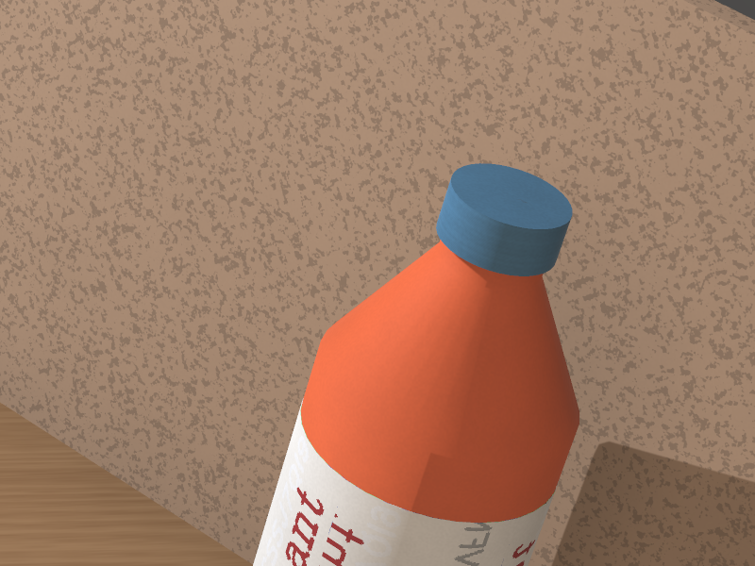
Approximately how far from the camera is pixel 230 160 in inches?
28.01

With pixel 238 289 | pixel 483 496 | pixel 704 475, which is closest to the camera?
pixel 483 496

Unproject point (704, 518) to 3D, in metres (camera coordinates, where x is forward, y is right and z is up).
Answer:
(0.661, 0.085, -0.061)

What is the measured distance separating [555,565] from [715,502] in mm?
56

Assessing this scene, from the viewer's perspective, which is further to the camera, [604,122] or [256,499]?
[256,499]

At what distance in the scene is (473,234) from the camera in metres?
0.592

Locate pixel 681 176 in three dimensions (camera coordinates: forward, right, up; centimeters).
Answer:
(63.5, 7.6, 2.7)

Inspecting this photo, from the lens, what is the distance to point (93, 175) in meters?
0.741

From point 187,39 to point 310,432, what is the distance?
141mm

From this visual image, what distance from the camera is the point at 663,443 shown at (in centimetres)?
66.1

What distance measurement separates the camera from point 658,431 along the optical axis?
2.168ft

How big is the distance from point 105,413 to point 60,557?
54 mm

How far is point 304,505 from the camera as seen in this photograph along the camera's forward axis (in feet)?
2.045

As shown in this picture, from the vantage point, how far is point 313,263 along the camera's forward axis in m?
0.706

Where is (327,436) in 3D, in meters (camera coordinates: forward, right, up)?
(0.613, -0.012, -0.037)

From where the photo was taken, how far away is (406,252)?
0.688 m

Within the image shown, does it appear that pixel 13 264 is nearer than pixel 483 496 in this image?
No

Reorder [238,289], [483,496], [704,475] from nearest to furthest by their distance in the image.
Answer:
[483,496]
[704,475]
[238,289]

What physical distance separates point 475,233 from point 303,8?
0.118m

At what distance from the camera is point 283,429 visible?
73.0 cm

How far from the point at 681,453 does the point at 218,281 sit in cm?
14.9

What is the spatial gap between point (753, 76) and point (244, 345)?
18.4 centimetres
